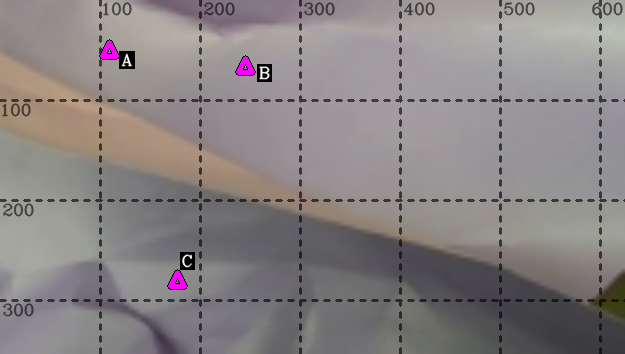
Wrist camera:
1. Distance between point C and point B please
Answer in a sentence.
distance from point C to point B is roughly 3.8 centimetres
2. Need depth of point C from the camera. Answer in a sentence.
From where the picture was taken, point C is about 11.6 centimetres away.
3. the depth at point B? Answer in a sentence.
From the look of it, point B is 12.8 centimetres from the camera.
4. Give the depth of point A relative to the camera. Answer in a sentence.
The distance between the lens and point A is 13.2 centimetres.
